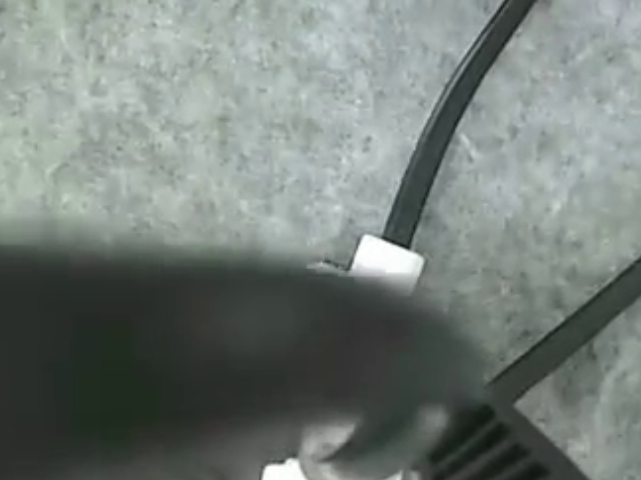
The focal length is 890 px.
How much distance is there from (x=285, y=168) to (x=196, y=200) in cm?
1.7

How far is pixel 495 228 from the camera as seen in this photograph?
161mm

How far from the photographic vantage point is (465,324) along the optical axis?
0.528 feet

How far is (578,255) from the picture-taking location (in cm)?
16.0

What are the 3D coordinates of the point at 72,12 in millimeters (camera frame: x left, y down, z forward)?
(46, -42, 169)

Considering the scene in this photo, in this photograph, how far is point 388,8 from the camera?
16.4cm

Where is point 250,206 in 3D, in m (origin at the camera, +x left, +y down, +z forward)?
(0.013, -0.006, 0.166)

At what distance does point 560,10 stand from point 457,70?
0.022 m

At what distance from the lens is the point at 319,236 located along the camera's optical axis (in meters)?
0.164

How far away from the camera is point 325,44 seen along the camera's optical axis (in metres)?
0.165

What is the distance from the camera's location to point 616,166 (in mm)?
159

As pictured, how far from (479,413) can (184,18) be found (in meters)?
0.096

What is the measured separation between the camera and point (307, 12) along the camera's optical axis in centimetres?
16.5

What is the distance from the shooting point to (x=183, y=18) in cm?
16.7

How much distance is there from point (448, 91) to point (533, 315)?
0.044m

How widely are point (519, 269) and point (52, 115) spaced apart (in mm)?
90

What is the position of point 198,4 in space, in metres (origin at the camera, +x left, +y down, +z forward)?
(0.022, -0.044, 0.167)

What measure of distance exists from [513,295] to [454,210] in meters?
0.019
